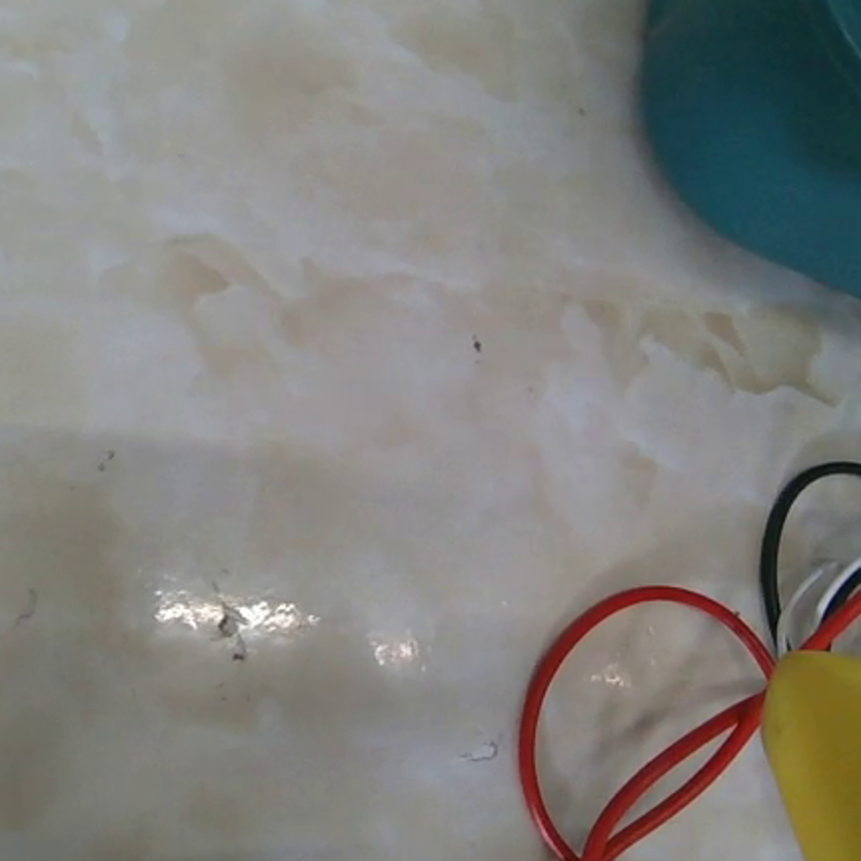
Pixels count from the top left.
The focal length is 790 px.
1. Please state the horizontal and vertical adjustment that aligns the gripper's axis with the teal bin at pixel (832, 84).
right 85 mm, up 61 mm
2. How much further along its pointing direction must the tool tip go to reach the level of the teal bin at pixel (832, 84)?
87 mm
